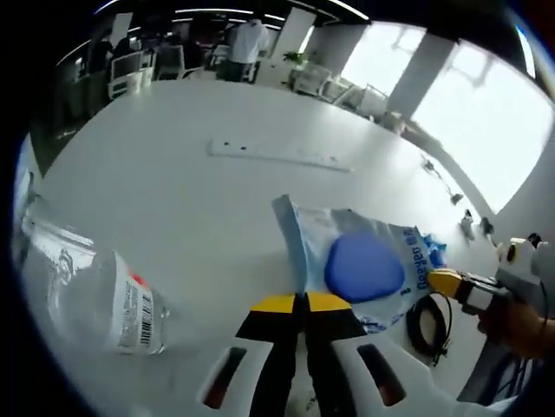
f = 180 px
Q1. Could you figure out which of the long power strip at (x=279, y=155) and point (x=362, y=228) is farther away?
A1. long power strip at (x=279, y=155)

Q2. Could you figure out which of the wide white table at (x=173, y=191) and point (x=336, y=190) is farther away?
A2. point (x=336, y=190)

Q3. Could you figure out which of point (x=318, y=283) and point (x=205, y=140) is farther away?
A3. point (x=205, y=140)

Q4. Could you figure out which of point (x=212, y=88) and point (x=391, y=100) is farther away?
A4. point (x=391, y=100)

Q5. Range to point (x=165, y=109) (cm)? Number only.
A5. 33.0

